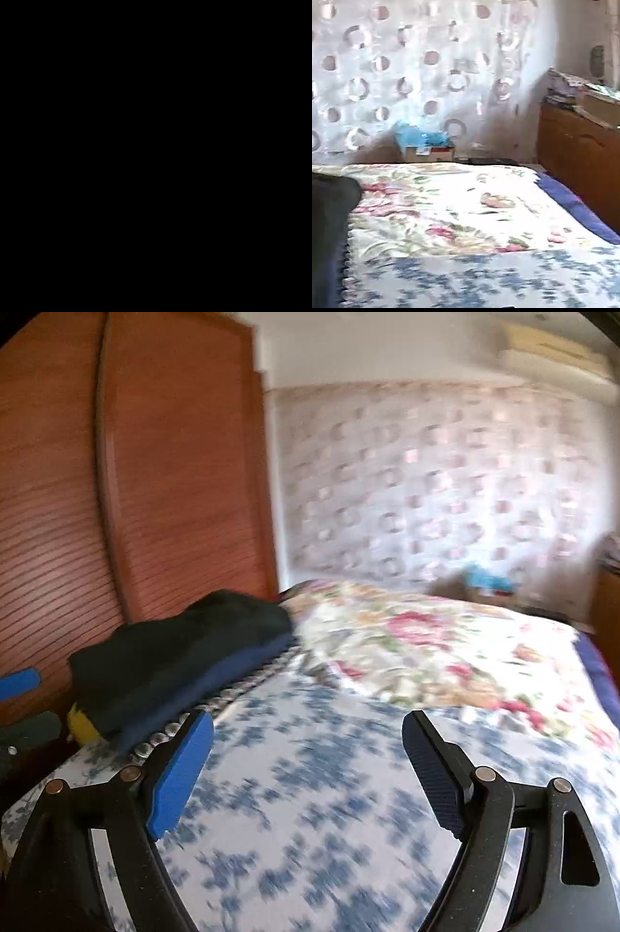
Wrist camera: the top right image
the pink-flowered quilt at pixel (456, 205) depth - 117 centimeters
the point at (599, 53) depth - 228 centimeters
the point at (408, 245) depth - 88 centimeters
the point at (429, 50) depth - 203 centimeters
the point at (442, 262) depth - 39 centimeters
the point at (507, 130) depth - 236 centimeters
